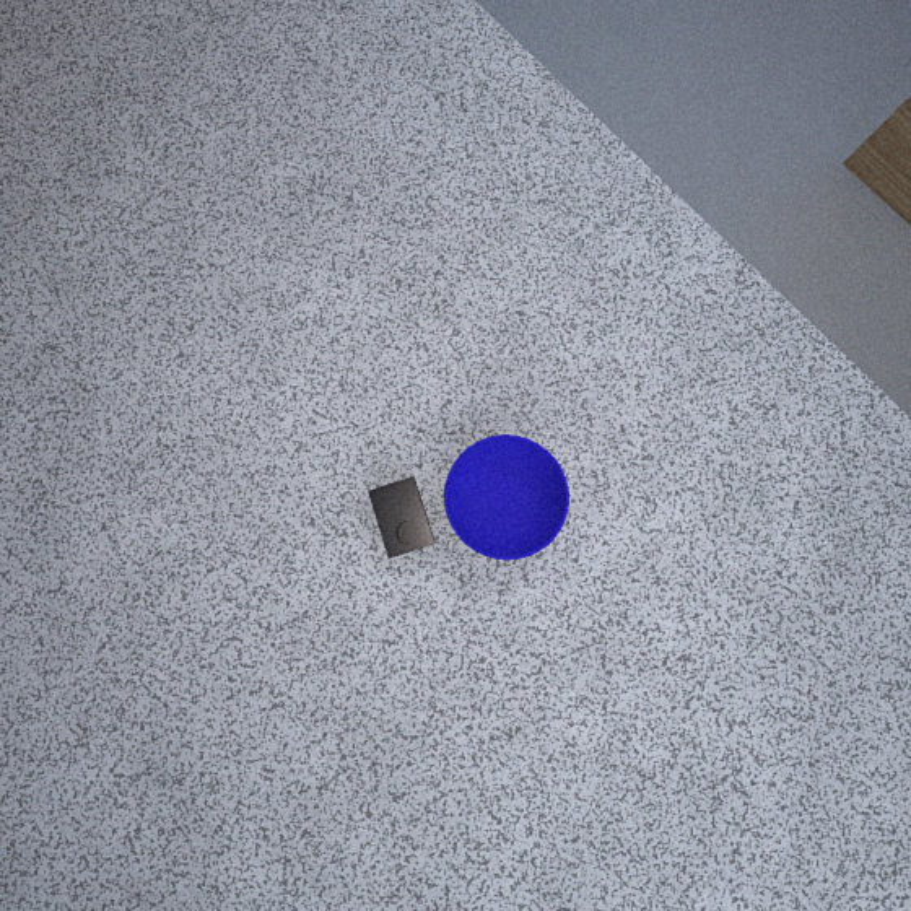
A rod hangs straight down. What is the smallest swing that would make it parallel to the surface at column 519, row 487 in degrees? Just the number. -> 90
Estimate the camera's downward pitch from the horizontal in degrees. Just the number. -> 81
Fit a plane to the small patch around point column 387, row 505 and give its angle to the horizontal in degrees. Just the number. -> 0
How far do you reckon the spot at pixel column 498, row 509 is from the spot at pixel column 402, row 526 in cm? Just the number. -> 8.9
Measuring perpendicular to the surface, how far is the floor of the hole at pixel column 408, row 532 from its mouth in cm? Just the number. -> 1.1
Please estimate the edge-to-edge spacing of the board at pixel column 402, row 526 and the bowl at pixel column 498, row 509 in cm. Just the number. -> 2.2
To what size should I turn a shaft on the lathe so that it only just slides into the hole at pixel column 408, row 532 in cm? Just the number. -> 2.2
